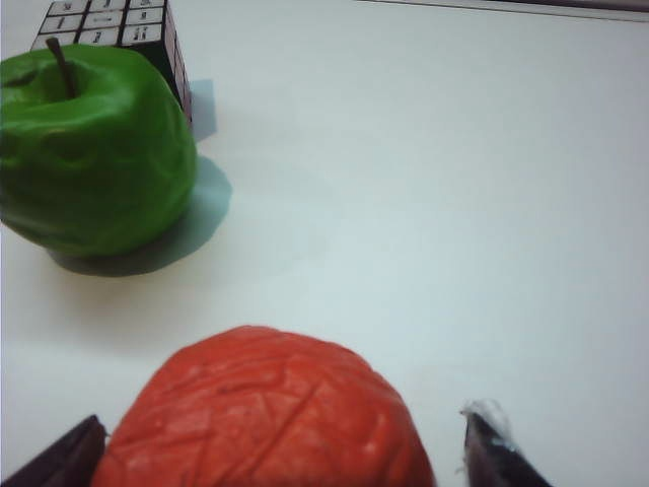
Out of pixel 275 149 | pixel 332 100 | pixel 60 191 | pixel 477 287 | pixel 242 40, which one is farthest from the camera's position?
pixel 242 40

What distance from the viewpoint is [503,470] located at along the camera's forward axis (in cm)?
7.7

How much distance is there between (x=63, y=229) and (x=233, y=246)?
65 mm

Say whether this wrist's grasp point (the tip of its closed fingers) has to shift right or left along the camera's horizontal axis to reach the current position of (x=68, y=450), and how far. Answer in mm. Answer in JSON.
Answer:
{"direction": "left", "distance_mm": 39}

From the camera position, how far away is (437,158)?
24.1 centimetres

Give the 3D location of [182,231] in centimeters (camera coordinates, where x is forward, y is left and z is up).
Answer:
(20.7, 6.7, 0.5)

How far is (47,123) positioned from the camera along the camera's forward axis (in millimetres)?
146

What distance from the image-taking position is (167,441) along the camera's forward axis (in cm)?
7.7

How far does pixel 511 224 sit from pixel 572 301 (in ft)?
0.143

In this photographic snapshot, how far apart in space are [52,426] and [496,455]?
0.462 feet

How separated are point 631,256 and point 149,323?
0.656ft

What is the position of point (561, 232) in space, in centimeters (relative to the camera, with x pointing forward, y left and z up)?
(20.6, -10.3, 0.4)

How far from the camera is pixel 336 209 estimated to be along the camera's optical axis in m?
0.217

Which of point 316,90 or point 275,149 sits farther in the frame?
point 316,90

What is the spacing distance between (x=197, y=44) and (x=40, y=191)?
211mm

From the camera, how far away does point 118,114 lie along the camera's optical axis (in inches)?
6.06

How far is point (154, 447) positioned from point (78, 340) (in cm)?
11.5

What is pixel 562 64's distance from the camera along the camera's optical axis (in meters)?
0.304

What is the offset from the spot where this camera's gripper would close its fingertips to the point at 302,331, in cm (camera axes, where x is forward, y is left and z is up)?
(7.8, 0.2, 0.3)

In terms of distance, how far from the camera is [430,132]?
0.840ft

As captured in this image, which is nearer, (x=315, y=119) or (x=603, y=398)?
(x=603, y=398)

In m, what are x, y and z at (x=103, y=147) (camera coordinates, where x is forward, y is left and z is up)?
(0.152, 0.074, 0.031)

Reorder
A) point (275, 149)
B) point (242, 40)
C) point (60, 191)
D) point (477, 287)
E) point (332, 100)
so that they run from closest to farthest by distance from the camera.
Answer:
point (60, 191), point (477, 287), point (275, 149), point (332, 100), point (242, 40)

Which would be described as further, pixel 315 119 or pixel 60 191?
pixel 315 119

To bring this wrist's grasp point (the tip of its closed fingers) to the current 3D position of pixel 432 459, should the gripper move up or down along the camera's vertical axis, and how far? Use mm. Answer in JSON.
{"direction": "down", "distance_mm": 31}

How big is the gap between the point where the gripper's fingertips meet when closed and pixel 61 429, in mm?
99

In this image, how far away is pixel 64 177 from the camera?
0.150 m
